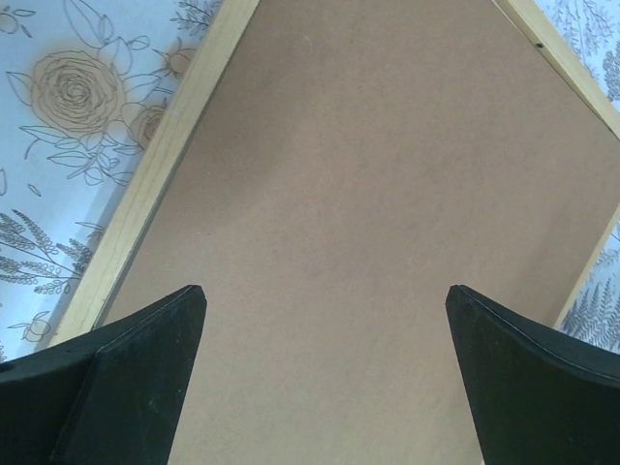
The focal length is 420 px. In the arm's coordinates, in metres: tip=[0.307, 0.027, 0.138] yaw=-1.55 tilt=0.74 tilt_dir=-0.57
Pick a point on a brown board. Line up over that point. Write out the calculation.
Brown board: pixel (405, 169)
Where the gripper would land: (241, 220)
Gap right in the picture ≈ 0.123 m
Gap up in the picture ≈ 0.024 m
Picture right, in the arm's axes = (cos(yaw), sin(yaw)) = (cos(-1.55), sin(-1.55)) = (0.021, -1.000)
Picture up, in the arm's axes = (-sin(yaw), cos(yaw)) = (1.000, 0.021)
Move = gap right × picture right + gap up × picture up = 0.123 × (0.021, -1.000) + 0.024 × (1.000, 0.021) = (0.027, -0.122) m
Goal = tip + move = (0.307, 0.027) + (0.027, -0.122) = (0.334, -0.095) m
Length of the move = √(0.027² + (-0.122)²) = 0.125 m
Lined up before moving (within 0.02 m)? 0.125 ≥ 0.02, so no
